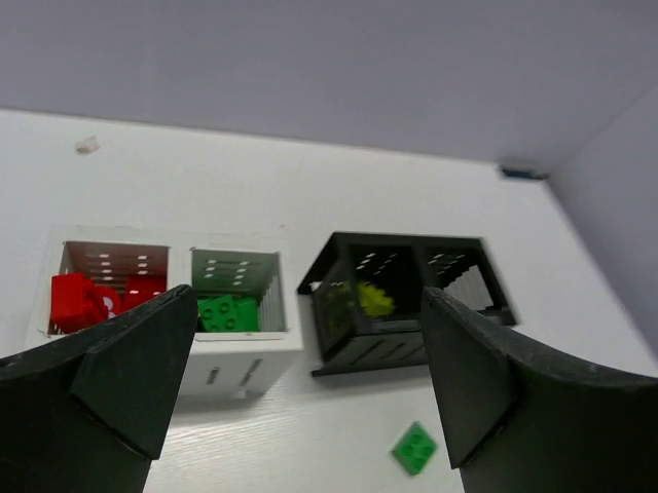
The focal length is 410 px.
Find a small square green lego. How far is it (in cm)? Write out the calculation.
Pixel: (414, 449)
Edge pixels: (400, 463), (428, 436)
Size in the image = sqrt((428 - 400)^2 + (463 - 436)^2) = 39 px
Actual size ≈ 4.2 cm
Distance = focal length * actual size / size in the image = 410 * 4.2 / 39 = 44.2 cm
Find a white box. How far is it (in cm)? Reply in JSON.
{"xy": [239, 364], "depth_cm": 32.2}
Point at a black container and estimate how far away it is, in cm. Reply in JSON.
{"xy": [424, 266], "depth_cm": 40.9}
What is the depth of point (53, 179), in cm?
46.5
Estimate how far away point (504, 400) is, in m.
0.080
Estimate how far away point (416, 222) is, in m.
0.638
